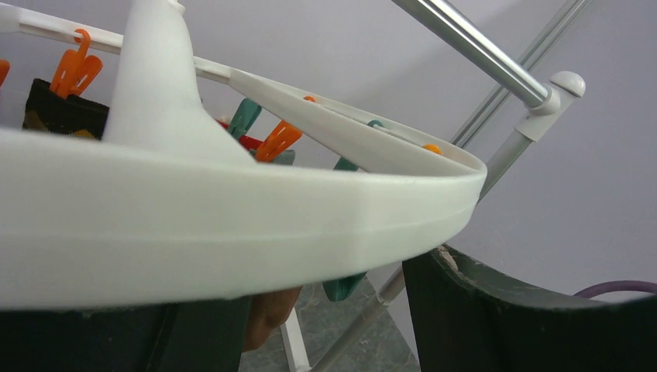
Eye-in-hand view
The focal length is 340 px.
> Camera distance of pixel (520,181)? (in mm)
about 705 mm
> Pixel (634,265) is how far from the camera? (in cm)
about 55.1 cm
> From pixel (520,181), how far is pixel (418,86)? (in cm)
about 29.7 cm
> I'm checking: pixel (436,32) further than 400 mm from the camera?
no
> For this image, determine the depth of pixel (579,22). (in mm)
about 684 mm
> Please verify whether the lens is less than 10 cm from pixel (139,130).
yes
